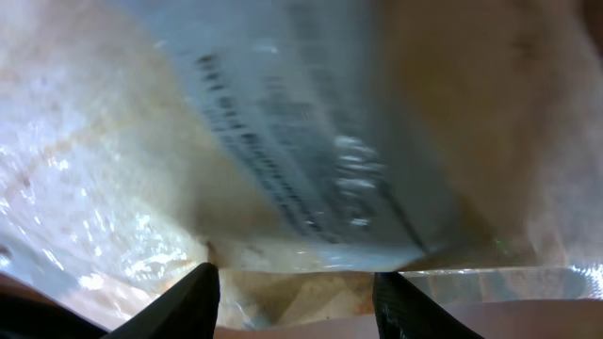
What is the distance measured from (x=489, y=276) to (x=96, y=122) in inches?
4.85

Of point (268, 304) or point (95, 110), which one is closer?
point (95, 110)

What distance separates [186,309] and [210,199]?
3.1 centimetres

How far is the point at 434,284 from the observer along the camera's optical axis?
9.8 cm

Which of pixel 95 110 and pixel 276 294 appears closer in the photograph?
pixel 95 110

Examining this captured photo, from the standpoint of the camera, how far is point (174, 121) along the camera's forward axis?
8.0 cm

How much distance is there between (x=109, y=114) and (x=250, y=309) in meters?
0.07

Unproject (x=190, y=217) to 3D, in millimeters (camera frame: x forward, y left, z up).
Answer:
(94, 33, -15)

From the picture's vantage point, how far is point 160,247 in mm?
99

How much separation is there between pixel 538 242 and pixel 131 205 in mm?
119

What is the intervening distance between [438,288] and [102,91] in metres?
0.12

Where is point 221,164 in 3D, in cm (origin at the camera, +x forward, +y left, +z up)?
(8.5, 2.1, 0.1)

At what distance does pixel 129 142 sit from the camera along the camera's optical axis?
86 millimetres

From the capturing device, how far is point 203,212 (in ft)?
0.30

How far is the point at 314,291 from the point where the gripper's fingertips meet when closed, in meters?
0.01

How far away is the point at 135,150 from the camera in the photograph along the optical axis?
0.284 ft

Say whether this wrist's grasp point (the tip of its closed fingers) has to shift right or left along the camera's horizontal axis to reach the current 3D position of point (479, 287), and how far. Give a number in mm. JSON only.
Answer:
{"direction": "right", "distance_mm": 57}

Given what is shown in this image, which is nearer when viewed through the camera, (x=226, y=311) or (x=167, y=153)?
(x=167, y=153)

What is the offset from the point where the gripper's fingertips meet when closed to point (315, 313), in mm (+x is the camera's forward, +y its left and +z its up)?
(10, -6, -15)

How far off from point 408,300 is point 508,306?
5.2 centimetres

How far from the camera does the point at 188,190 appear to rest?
0.09 m

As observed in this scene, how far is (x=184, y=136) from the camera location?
0.269 ft

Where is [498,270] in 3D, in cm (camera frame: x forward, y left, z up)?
(9.1, -6.0, -3.1)

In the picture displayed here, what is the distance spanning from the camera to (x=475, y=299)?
0.319ft
